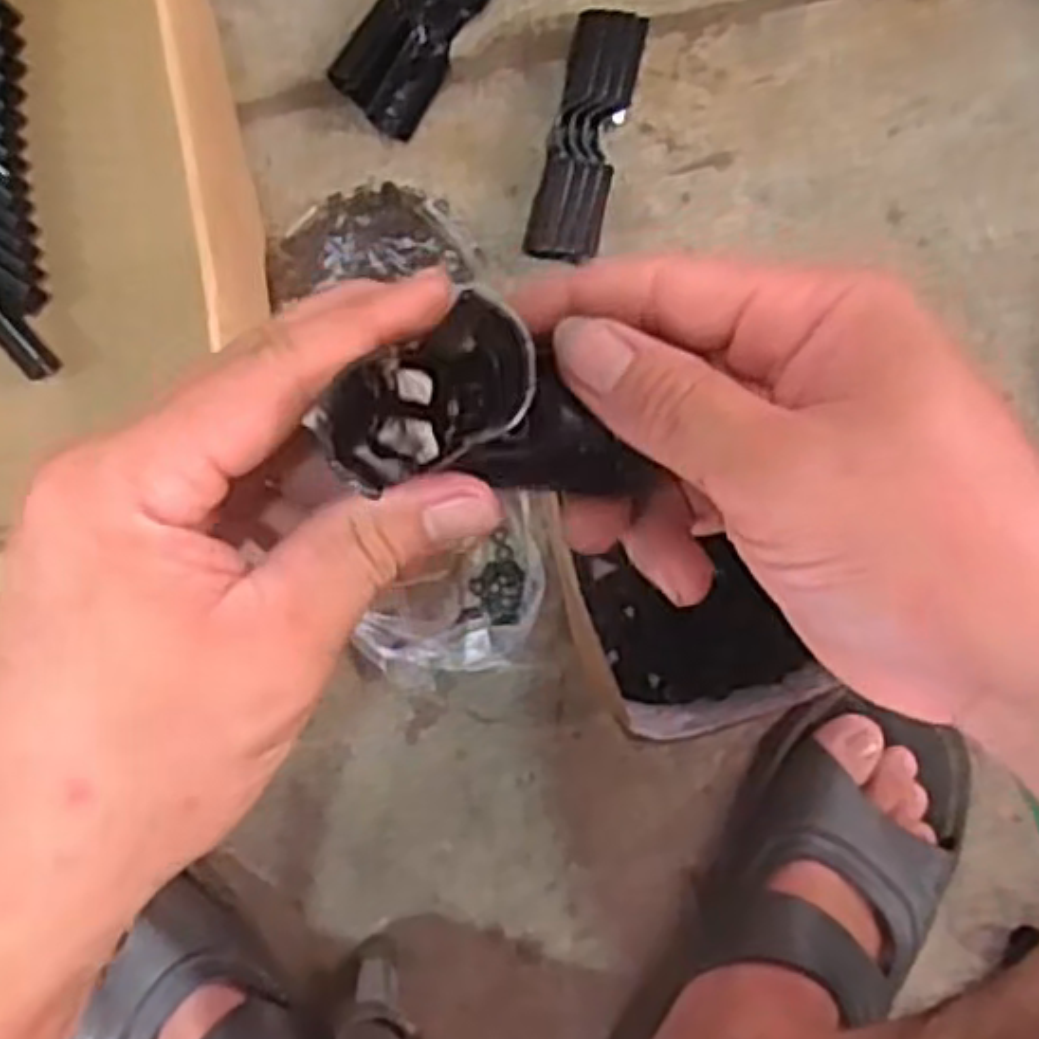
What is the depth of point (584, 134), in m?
0.60
